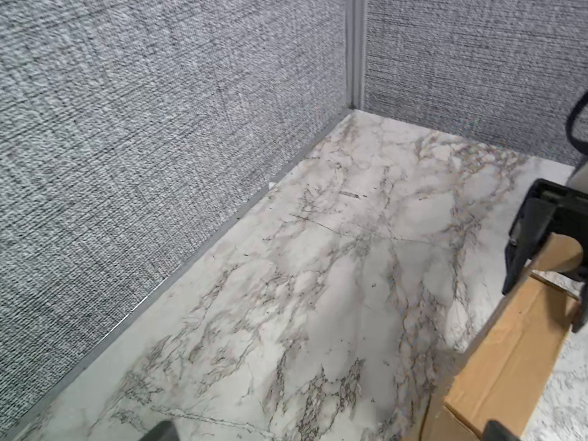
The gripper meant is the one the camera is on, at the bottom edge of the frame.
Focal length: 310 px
If the end effector travels 40 millimeters straight along where it's pointed, does it stop short of the tan corrugated-cardboard paper box at [498, 386]? True or false?
true

Estimate the left/right move needed to align the gripper with the tan corrugated-cardboard paper box at [498, 386].
The lateral shift required before the jaws line up with the tan corrugated-cardboard paper box at [498, 386] is 109 millimeters to the right.

